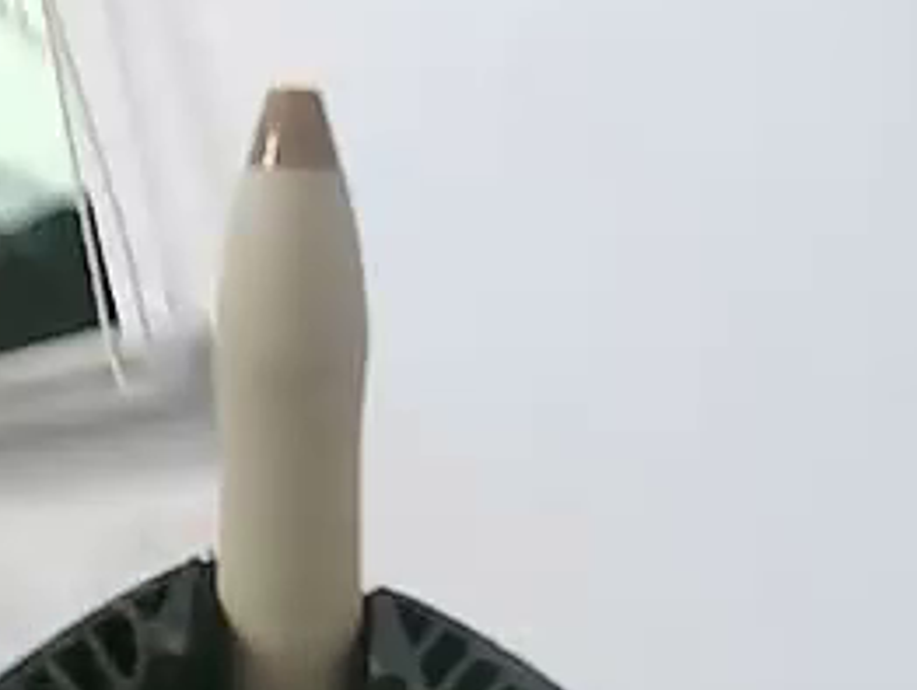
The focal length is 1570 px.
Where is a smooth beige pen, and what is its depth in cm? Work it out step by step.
Pixel: (288, 327)
Edges: (222, 607), (362, 607)
Apparent size = 362 − 222 = 140 px
True size ≈ 1.1 cm
Depth = focal length × true size ÷ apparent size = 1570 × 1.1 ÷ 140 = 12.3 cm
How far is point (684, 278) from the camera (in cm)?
53.3
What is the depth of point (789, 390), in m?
0.518
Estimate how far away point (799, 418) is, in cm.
51.8
